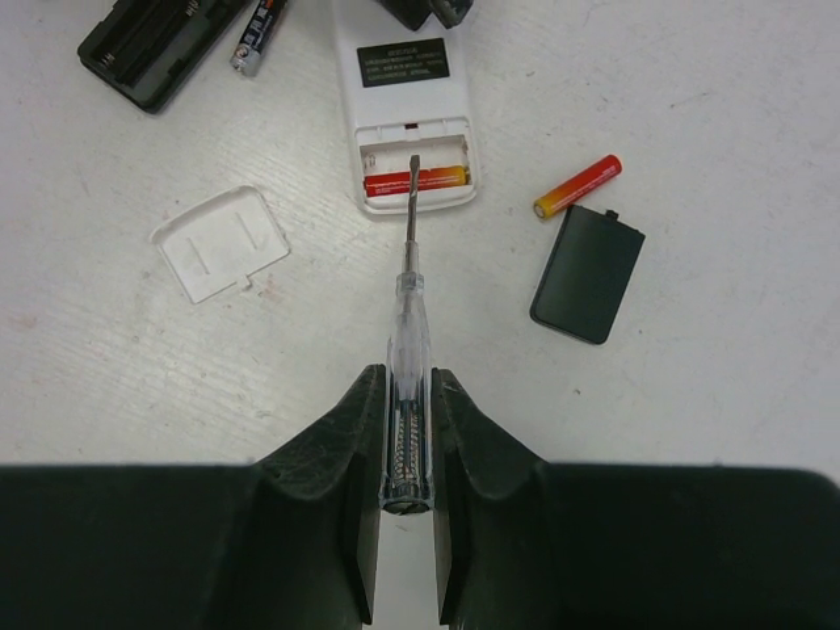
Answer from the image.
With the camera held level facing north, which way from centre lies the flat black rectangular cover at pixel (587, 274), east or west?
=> East.
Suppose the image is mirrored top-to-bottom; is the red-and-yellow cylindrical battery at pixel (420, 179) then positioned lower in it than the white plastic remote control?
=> No.
